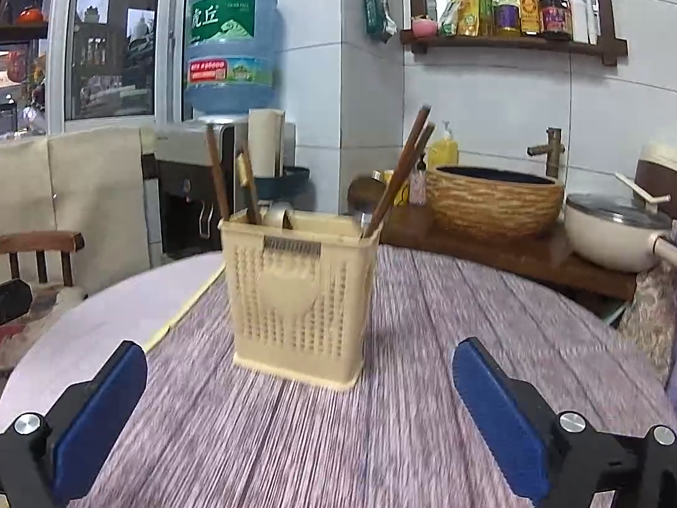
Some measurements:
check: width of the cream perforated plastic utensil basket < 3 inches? Nope.
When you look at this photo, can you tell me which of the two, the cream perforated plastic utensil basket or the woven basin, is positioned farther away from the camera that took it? The woven basin.
